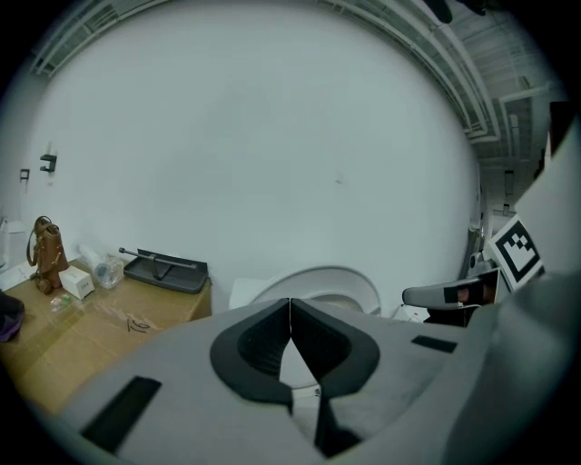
**From the camera, how far is the spot at pixel (279,140)? I need it in inches. Round it.**
About 15 in

**What depth does the camera see the spot at pixel (320,223) at? I need it in inches. Round it.**
About 18 in

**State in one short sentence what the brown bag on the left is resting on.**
The brown bag is on the brown cardboard surface.

**Tell me the distance from the viewpoint to the seat at (318,280). I need it in inches. Round it.**
About 10 in

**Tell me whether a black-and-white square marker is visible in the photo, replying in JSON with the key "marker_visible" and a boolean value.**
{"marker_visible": true}

**How far does the camera sit from the spot at pixel (340,187)? I need it in inches. Round it.**
About 18 in

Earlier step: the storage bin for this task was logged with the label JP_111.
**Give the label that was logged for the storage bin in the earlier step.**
The storage bin was logged with the label JP_111.

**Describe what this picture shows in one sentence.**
A wide-angle view past a gripper's dark jaws shows a plain white wall, a white rounded seat-like object, and a brown cardboard surface on the left holding a brown bag and other items.

